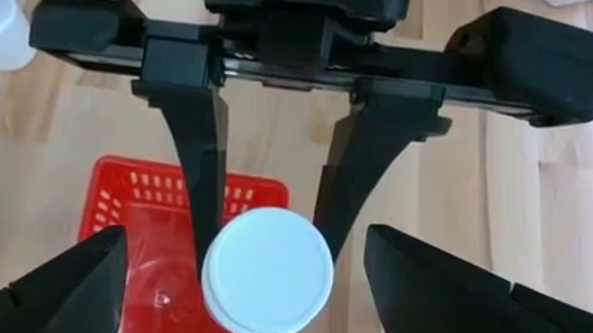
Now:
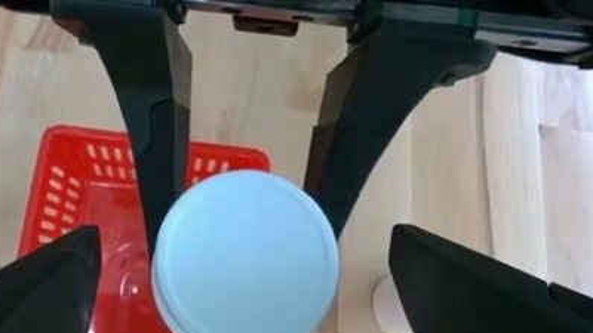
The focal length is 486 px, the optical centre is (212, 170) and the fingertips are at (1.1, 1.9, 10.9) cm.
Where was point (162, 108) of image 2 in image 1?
[210, 157]
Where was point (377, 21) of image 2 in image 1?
[368, 96]
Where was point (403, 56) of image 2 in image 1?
[386, 123]
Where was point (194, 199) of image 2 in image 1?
[234, 232]
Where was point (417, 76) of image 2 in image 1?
[397, 136]
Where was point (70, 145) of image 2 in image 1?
[116, 173]
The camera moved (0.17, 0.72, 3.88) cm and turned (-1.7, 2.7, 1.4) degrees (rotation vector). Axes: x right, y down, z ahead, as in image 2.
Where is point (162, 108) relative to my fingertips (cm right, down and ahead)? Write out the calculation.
Same point in image 1: (210, 157)
Lens distortion: small
With the camera's turn undone = (210, 157) rotated by (1.7, -2.7, -1.4) degrees = (187, 143)
Shift in y = 143 - 108 = 35 px
Pixels from centre = 143 - 170 = -27 px
Depth = (focal length * move down - pixels from centre * move ahead) / shift = (486 * 0.72 - (-27) * 3.88) / 35 = (349.92 - (-104.76)) / 35 = 454.68 / 35 = 13.0 cm
Right of the camera = (x - centre x) * depth / focal length = (162 - 212) * 13.0 / 486 = -1.3 cm
Down from the camera = (y - centre y) * depth / focal length = (108 - 170) * 13.0 / 486 = -1.7 cm
Offset = (right, down, depth) - fingertips = (-1.3, -1.7, 13.0) - (1.1, 1.9, 10.9) = (-2.4, -3.6, 2.1) cm
Is that point where the fingertips would close? no
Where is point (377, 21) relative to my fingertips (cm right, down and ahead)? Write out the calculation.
Same point in image 1: (368, 96)
Lens distortion: small
With the camera's turn undone = (368, 96) rotated by (1.7, -2.7, -1.4) degrees = (342, 79)
Shift in y = 79 - 21 = 58 px
Pixels from centre = 79 - 170 = -91 px
Depth = (focal length * move down - pixels from centre * move ahead) / shift = (486 * 0.72 - (-91) * 3.88) / 58 = (349.92 - (-353.08)) / 58 = 703 / 58 = 12.1 cm
Right of the camera = (x - centre x) * depth / focal length = (377 - 212) * 12.1 / 486 = 4.1 cm
Down from the camera = (y - centre y) * depth / focal length = (21 - 170) * 12.1 / 486 = -3.7 cm
Offset = (right, down, depth) - fingertips = (4.1, -3.7, 12.1) - (1.1, 1.9, 10.9) = (3.0, -5.6, 1.2) cm
Is that point where the fingertips would close? no
